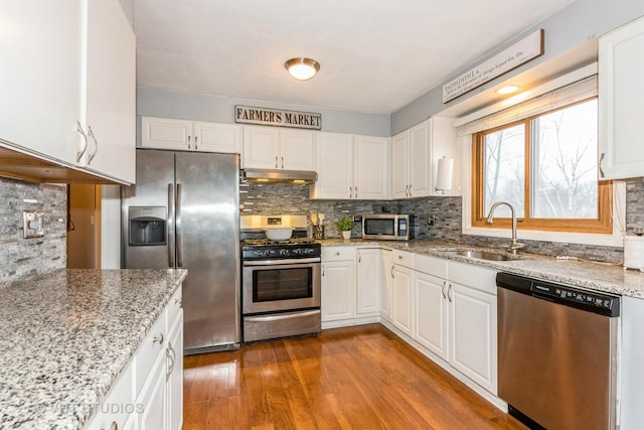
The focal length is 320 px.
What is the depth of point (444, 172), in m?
2.990
